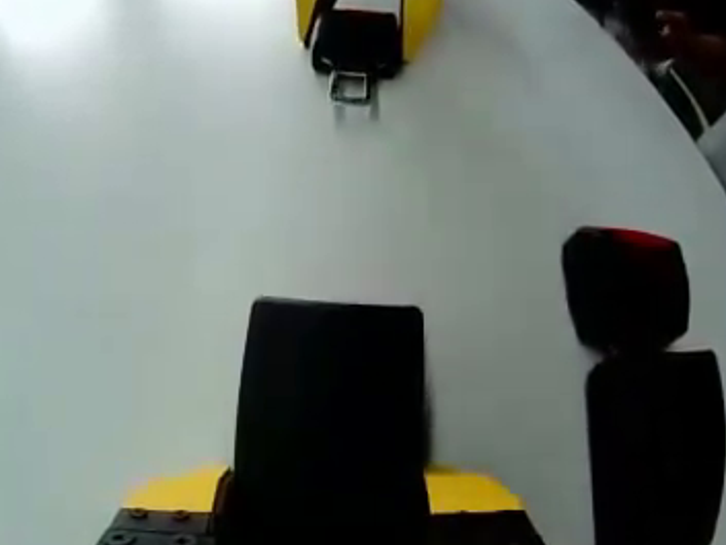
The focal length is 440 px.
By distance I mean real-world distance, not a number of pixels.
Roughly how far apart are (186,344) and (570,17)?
0.402 m

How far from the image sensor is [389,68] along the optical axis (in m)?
0.226

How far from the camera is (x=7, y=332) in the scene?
5.40 inches

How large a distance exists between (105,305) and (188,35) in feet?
0.683

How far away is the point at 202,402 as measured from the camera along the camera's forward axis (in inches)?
5.31

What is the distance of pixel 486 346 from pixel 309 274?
0.071 meters

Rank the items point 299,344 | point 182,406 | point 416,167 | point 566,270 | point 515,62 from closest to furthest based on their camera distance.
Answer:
point 299,344 → point 182,406 → point 566,270 → point 416,167 → point 515,62

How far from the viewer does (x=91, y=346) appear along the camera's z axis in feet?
0.459

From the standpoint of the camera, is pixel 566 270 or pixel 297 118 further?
pixel 297 118

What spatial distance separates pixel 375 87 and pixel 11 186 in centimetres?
21.1

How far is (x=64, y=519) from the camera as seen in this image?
4.18 inches

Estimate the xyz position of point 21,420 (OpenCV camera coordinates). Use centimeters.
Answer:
(-12.7, 5.8, 12.1)

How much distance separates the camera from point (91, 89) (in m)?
0.220

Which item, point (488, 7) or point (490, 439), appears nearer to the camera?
point (490, 439)

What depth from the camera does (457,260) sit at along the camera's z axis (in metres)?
0.171

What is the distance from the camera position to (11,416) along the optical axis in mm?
120

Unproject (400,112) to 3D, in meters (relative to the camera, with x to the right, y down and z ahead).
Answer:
(0.020, -0.083, 0.215)

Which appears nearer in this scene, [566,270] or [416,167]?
[566,270]

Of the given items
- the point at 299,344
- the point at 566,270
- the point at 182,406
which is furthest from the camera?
the point at 566,270

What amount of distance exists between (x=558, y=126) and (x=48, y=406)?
282mm

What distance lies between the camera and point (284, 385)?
107mm

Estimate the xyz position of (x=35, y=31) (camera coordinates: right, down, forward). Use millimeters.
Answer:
(-300, -228, 275)

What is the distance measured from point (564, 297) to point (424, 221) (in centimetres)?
6.7
